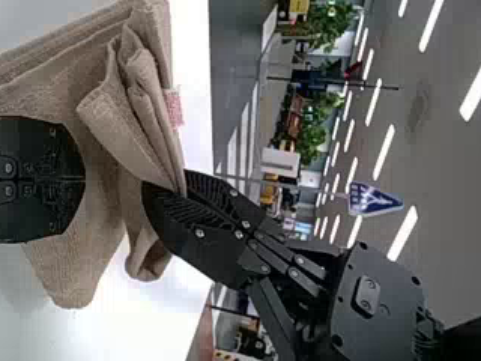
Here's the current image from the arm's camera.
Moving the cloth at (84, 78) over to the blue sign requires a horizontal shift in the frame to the right.
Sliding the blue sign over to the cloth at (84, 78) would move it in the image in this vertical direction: up.
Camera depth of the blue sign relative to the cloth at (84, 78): farther.
